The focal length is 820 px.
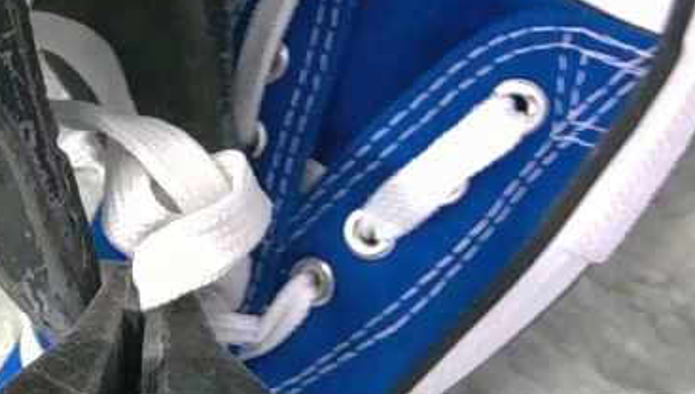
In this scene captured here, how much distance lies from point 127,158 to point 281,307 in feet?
0.134

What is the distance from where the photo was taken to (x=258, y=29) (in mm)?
158

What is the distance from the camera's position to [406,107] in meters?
0.148

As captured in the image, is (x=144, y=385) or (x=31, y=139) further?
(x=31, y=139)

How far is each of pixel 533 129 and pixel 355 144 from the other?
0.098 feet

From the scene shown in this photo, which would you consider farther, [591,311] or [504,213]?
[591,311]

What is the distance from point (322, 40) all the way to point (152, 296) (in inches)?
2.37

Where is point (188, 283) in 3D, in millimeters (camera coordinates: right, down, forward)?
(-25, 13, 126)

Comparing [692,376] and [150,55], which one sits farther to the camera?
[692,376]

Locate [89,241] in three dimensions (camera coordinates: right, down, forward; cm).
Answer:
(-4.3, 0.7, 13.1)

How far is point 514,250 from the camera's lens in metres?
0.158

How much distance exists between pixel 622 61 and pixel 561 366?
6.6 centimetres

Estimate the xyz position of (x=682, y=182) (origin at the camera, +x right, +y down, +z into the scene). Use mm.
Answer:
(63, -3, 175)

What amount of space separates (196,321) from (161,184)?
1.14 inches

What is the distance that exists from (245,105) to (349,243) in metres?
0.034

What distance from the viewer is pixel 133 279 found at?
0.427ft

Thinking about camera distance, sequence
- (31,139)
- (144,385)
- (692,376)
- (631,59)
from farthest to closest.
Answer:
(692,376) → (631,59) → (31,139) → (144,385)

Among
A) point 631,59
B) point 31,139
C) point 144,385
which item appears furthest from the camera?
point 631,59

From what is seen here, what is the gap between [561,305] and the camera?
0.593 ft

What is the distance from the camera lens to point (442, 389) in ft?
0.566

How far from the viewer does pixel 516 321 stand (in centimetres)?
16.8

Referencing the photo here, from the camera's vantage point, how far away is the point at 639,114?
0.151m

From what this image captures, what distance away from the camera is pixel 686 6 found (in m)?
0.147
